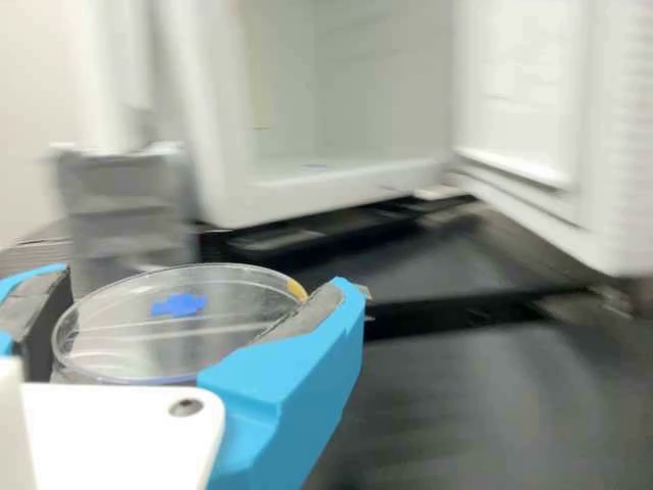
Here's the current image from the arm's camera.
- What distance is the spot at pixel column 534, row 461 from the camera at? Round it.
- about 6 in
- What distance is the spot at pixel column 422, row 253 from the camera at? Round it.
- about 16 in
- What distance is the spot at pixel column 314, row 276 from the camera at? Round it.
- about 15 in
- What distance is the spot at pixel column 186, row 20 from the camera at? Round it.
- about 14 in
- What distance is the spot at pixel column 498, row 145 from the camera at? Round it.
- about 16 in
